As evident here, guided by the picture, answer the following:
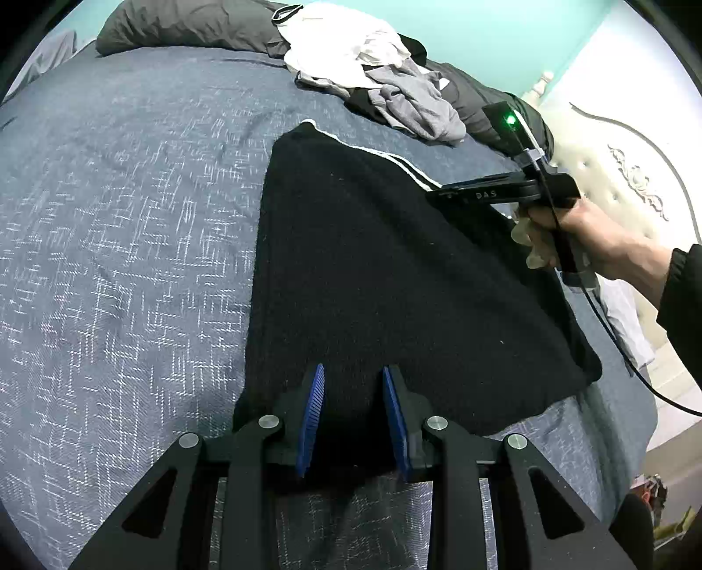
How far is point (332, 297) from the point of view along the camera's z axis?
14.7 cm

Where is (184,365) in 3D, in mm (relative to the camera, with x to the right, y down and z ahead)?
(-82, 33, 110)

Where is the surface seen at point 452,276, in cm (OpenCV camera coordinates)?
(7.8, -1.7, 20.2)

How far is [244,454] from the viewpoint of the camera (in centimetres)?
6.1

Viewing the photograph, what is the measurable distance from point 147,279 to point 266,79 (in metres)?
0.467

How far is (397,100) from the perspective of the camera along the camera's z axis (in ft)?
1.450

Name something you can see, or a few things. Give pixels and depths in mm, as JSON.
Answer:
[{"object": "blue bedspread", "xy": [132, 219], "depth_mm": 122}]

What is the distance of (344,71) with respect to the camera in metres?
0.454

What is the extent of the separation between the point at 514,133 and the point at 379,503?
0.978ft

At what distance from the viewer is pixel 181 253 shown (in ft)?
0.436

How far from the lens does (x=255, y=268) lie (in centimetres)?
14.7

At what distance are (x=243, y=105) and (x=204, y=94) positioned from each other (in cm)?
7.0

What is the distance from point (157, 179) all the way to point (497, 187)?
0.927 feet

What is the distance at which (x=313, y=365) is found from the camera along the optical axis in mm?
116

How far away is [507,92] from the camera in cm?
79.9

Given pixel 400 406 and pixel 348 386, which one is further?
pixel 348 386

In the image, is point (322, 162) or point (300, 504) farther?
point (322, 162)

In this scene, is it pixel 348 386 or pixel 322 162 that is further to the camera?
pixel 322 162
